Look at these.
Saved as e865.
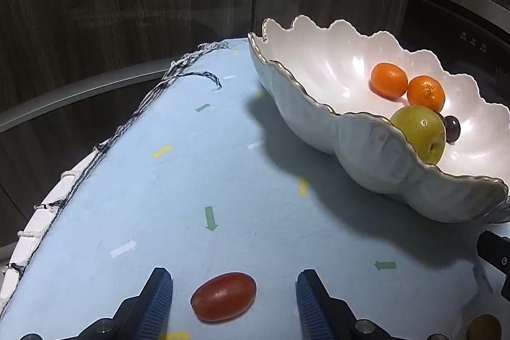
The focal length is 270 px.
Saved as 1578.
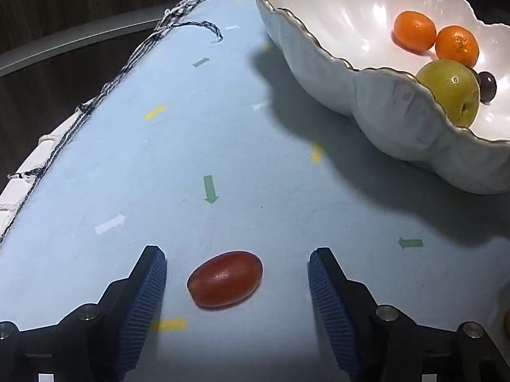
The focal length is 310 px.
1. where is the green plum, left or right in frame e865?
right
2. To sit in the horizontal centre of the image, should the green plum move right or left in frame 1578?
left
